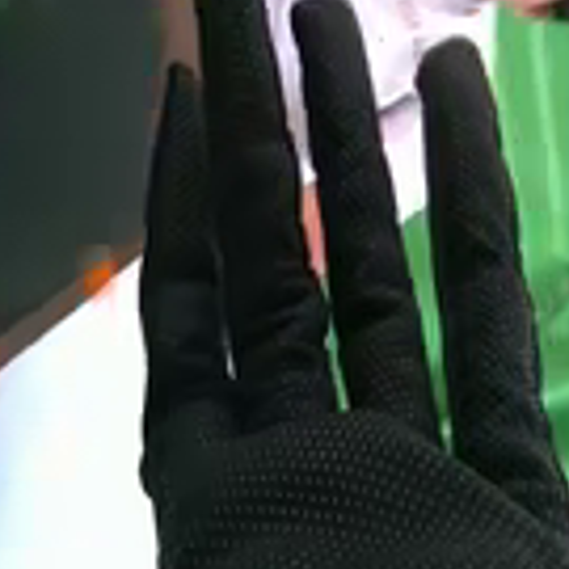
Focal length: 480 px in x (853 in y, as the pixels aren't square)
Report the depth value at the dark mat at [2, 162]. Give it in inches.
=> about 8.6 in
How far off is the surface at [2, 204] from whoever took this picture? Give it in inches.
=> about 8.6 in
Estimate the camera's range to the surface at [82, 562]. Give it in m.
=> about 0.236 m
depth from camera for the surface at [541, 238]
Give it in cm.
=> about 124.7 cm
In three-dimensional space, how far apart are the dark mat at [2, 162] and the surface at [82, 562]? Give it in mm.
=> about 106 mm
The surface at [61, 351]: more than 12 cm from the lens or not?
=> yep
